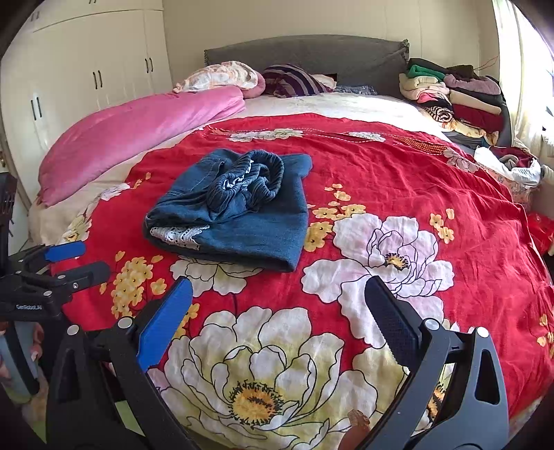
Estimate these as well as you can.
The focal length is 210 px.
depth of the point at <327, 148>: 0.417 m
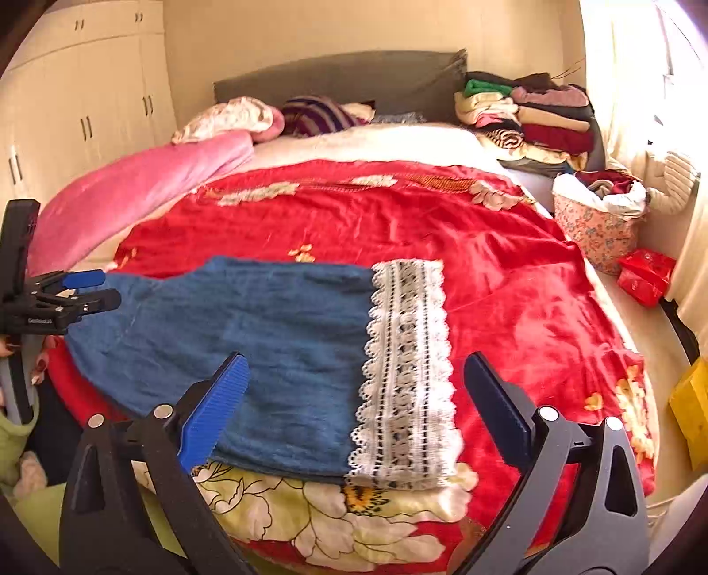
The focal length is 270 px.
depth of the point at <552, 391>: 0.166 m
